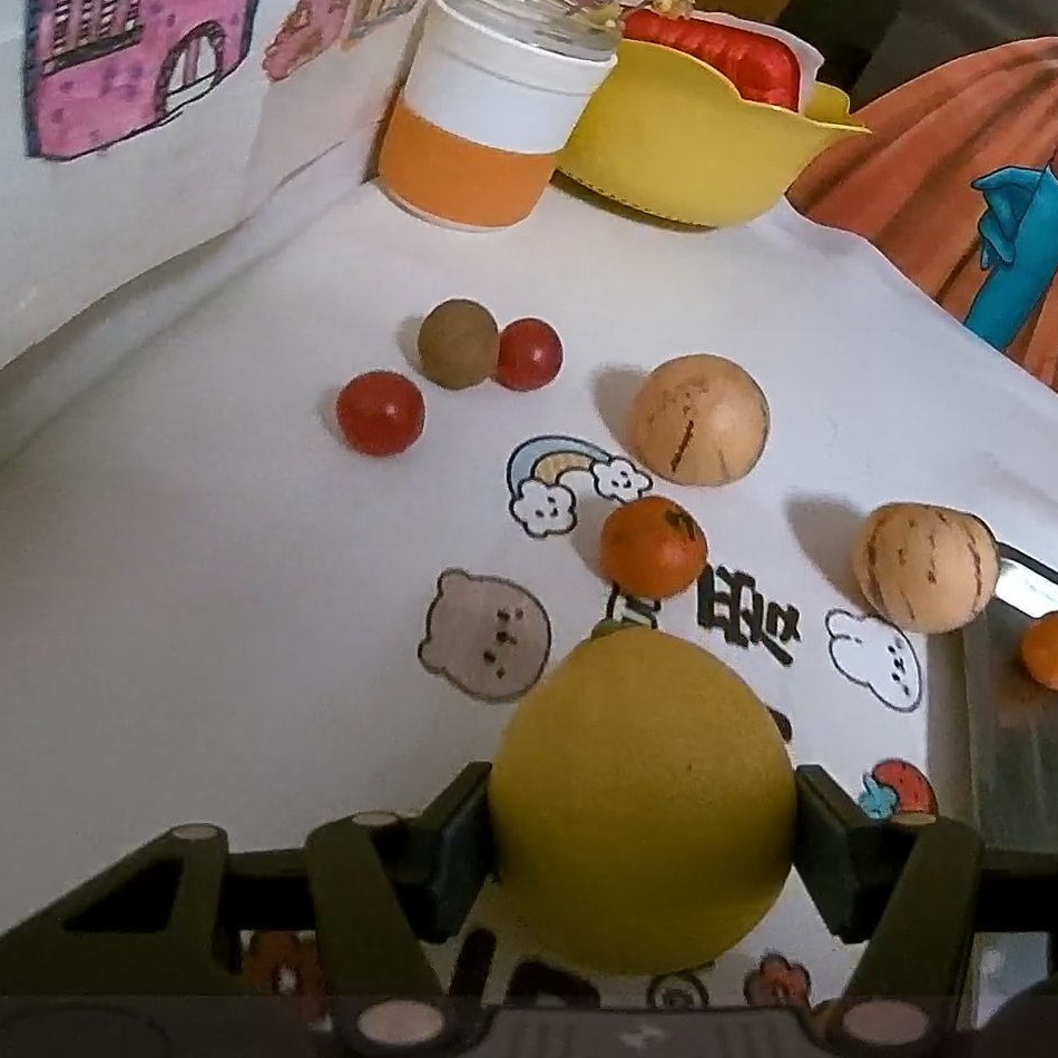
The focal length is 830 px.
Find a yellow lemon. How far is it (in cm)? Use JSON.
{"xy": [643, 801], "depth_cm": 11.8}
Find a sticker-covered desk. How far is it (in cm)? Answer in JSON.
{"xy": [77, 699], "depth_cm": 14.0}
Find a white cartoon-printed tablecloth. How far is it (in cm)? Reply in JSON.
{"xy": [212, 522], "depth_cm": 18.4}
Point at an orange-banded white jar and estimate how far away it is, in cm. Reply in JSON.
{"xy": [495, 101], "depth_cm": 28.6}
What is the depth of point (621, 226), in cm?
40.7
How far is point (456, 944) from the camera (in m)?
0.148
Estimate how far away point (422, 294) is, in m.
0.286
